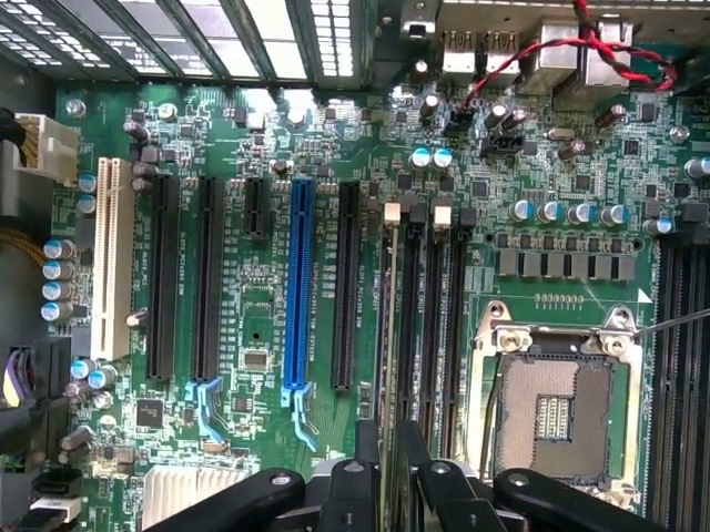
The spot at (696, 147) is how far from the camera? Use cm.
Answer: 19.3
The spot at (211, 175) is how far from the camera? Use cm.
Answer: 18.6
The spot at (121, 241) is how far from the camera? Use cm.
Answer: 18.6
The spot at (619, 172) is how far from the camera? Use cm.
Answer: 19.4
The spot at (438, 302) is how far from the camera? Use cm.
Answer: 19.5
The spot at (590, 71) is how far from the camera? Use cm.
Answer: 16.4
